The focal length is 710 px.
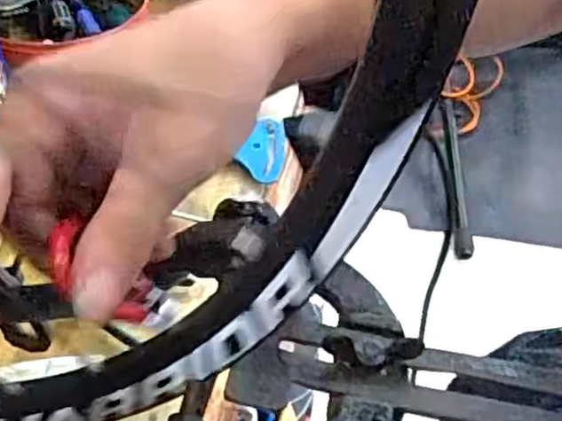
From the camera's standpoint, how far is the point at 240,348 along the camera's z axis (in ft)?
0.756

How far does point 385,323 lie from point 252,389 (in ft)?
0.185

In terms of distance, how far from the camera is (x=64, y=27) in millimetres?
1031

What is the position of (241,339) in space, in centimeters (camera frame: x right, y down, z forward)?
(-1.3, 4.2, 22.8)

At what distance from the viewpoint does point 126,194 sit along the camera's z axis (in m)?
0.224

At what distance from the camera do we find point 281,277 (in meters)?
0.207

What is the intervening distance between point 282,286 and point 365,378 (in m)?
0.058

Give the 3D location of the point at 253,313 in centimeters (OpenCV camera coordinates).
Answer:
(-0.9, 3.2, 22.0)

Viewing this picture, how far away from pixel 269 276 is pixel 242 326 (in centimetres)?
2.5

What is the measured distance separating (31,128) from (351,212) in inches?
4.19

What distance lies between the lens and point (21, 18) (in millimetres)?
994

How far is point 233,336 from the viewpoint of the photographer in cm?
22.8

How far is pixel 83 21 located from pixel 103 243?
94.0 cm

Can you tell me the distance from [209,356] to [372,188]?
9.4cm

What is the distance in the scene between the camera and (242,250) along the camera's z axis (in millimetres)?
218

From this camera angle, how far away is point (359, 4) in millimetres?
286

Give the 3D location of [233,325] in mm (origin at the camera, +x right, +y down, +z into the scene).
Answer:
(-15, 37, 226)

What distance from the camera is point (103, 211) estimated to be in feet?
0.723
